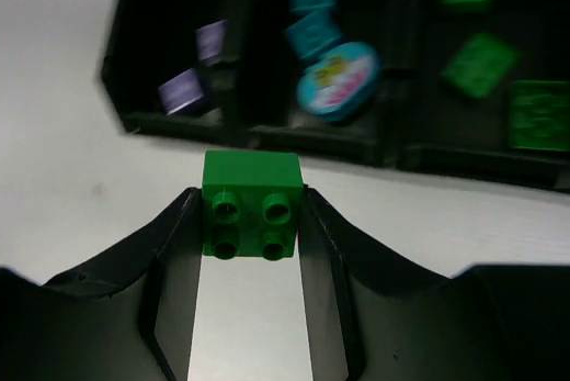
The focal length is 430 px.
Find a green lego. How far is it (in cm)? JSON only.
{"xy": [251, 188], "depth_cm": 13.3}
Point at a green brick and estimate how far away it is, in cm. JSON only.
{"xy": [542, 115], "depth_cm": 28.8}
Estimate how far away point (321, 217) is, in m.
0.110
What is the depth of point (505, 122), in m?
0.311
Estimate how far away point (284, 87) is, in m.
0.378
